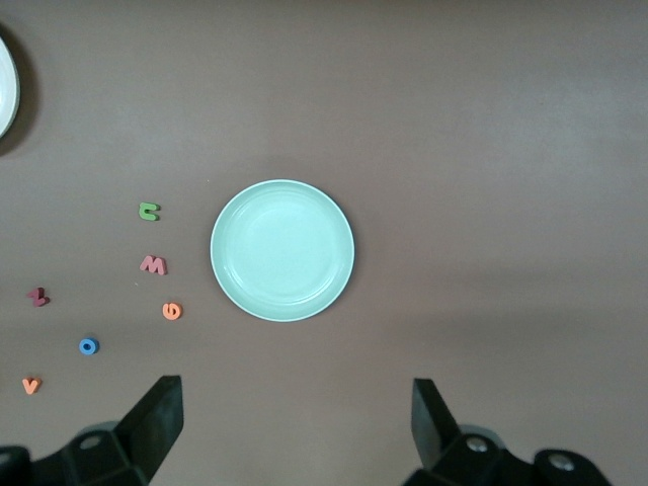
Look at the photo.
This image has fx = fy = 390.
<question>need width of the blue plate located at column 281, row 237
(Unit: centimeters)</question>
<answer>19.7 cm</answer>
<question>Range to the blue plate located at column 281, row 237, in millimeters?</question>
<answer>Approximately 555 mm.</answer>
